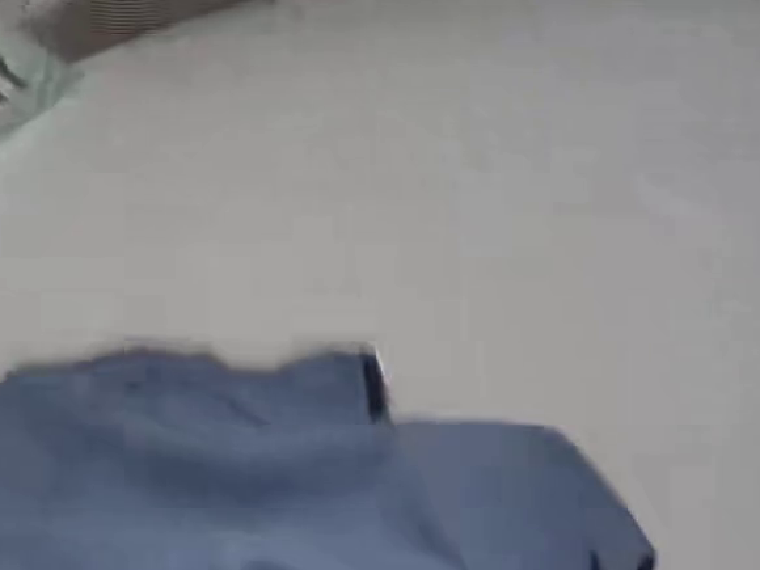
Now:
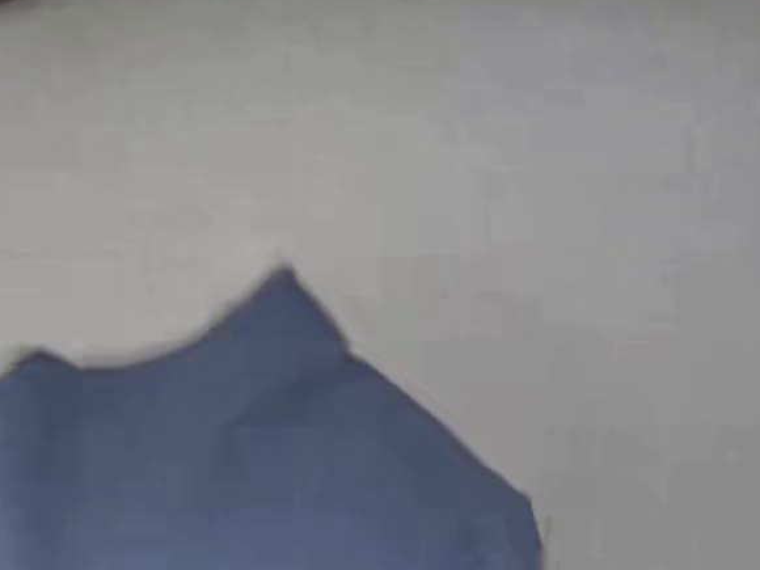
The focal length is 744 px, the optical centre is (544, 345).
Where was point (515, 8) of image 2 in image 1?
[630, 10]
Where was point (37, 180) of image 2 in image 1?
[252, 150]
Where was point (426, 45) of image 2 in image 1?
[562, 41]
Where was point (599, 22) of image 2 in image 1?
[700, 17]
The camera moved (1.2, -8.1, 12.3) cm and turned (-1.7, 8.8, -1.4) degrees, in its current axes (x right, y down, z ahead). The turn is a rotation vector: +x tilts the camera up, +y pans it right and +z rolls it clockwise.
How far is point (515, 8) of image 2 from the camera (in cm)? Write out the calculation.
Same point in image 1: (630, 10)
Lens distortion: too large to triangulate
Estimated depth ≈ 59.5 cm
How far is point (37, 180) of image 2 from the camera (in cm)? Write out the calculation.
Same point in image 1: (252, 150)
Lens distortion: too large to triangulate
Estimated depth ≈ 43.7 cm
